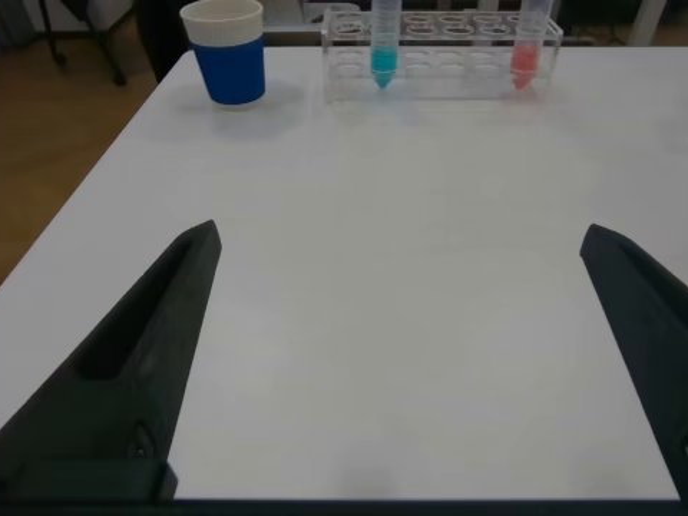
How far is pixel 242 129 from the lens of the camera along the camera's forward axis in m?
0.462

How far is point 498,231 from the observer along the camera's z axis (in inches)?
13.40

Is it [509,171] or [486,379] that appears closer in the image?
[486,379]

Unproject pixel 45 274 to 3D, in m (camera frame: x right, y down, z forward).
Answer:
(-0.205, 0.011, 0.325)

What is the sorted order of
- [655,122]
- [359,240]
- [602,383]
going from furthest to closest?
1. [655,122]
2. [359,240]
3. [602,383]

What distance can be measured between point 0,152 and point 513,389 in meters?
2.228

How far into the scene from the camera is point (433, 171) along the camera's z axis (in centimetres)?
40.0

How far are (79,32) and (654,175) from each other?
10.964 ft

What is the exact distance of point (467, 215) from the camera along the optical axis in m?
0.356

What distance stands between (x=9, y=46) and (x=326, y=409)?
11.070 ft

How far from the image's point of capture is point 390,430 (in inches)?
9.23

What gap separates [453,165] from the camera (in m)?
0.405

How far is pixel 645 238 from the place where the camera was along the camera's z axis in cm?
33.0

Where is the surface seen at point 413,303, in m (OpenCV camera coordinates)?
(0.045, 0.029, 0.294)

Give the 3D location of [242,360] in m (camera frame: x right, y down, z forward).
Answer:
(-0.057, 0.059, 0.268)

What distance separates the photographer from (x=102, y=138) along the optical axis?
1924 millimetres

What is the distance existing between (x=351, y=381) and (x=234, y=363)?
0.068 metres

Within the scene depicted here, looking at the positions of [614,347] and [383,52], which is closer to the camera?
[614,347]

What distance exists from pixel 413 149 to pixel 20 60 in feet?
9.774

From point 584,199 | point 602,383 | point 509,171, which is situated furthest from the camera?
point 509,171

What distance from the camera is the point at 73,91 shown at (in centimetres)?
227.3

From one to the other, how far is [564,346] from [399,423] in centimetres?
11.0

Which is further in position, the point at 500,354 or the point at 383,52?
the point at 383,52
